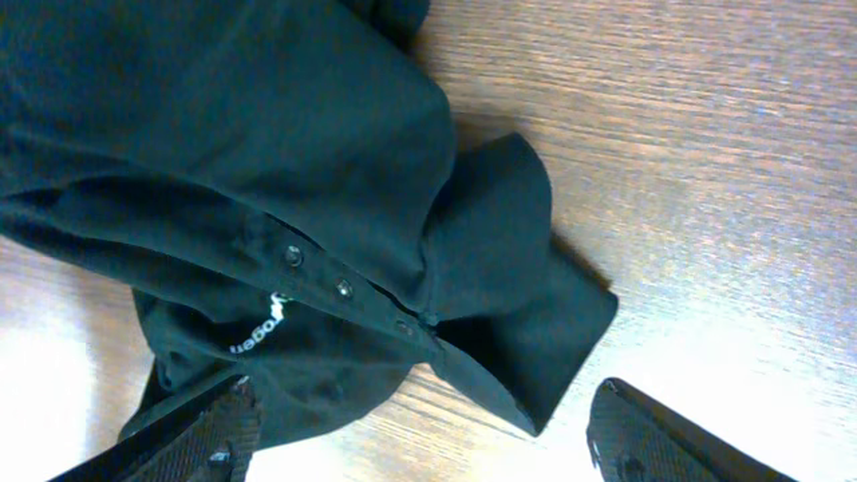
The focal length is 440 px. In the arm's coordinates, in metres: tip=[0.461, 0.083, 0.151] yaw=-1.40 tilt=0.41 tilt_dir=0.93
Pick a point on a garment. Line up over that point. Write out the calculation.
Garment: pixel (236, 172)
Spot straight below the gripper: (498, 280)
Gap right in the picture ≈ -0.114 m
Gap up in the picture ≈ 0.051 m
Picture right, in the arm's axes = (cos(yaw), sin(yaw)) = (cos(-1.40), sin(-1.40)) = (0.170, -0.985)
Picture up, in the arm's axes = (-sin(yaw), cos(yaw)) = (0.985, 0.170)
Move = gap right × picture right + gap up × picture up = -0.114 × (0.170, -0.985) + 0.051 × (0.985, 0.170) = (0.031, 0.121) m
Goal = tip + move = (0.461, 0.083) + (0.031, 0.121) = (0.492, 0.204) m
Length of the move = √(0.031² + 0.121²) = 0.125 m
Lined up before moving (within 0.02 m)? 0.125 ≥ 0.02, so no
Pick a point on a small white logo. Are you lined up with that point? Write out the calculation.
Small white logo: pixel (248, 343)
Spot straight below the gripper: (498, 280)
Gap right in the picture ≈ -0.140 m
Gap up in the picture ≈ -0.045 m
Picture right, in the arm's axes = (cos(yaw), sin(yaw)) = (cos(-1.40), sin(-1.40)) = (0.170, -0.985)
Picture up, in the arm's axes = (-sin(yaw), cos(yaw)) = (0.985, 0.170)
Move = gap right × picture right + gap up × picture up = -0.140 × (0.170, -0.985) + (-0.045) × (0.985, 0.170) = (-0.068, 0.130) m
Goal = tip + move = (0.461, 0.083) + (-0.068, 0.130) = (0.393, 0.213) m
Length of the move = √((-0.068)² + 0.130²) = 0.147 m
Lined up (within 0.02 m)? 0.147 ≥ 0.02, so no
